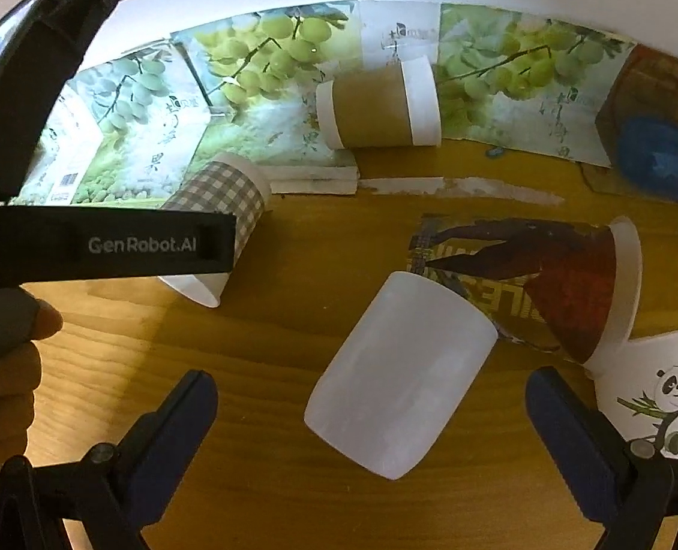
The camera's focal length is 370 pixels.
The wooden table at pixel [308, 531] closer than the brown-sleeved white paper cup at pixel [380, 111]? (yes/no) yes
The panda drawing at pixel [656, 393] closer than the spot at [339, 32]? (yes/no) yes
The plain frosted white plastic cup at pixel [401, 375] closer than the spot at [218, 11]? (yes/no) yes
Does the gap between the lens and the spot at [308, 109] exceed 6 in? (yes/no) yes
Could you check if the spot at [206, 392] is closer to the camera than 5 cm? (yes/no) no
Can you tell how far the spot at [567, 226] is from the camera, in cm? about 15.3 cm
